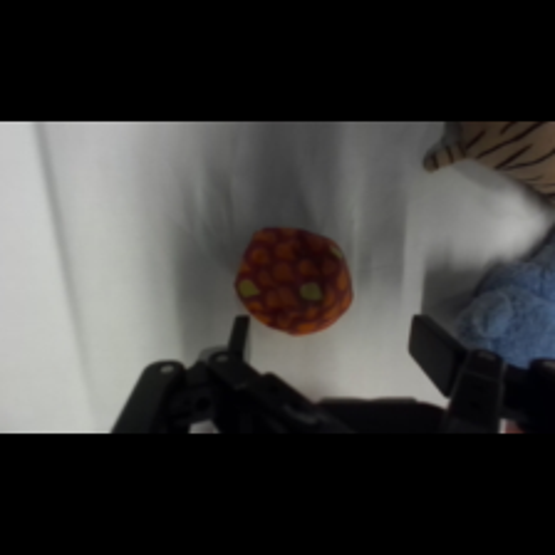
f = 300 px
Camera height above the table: 20.2 centimetres
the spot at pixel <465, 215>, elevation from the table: 0.0 centimetres
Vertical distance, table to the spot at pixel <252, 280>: 3.7 centimetres
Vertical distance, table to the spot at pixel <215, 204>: 0.0 centimetres
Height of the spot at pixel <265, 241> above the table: 3.5 centimetres
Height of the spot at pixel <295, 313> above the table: 4.8 centimetres
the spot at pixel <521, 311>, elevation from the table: 5.7 centimetres
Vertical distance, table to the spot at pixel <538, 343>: 6.7 centimetres
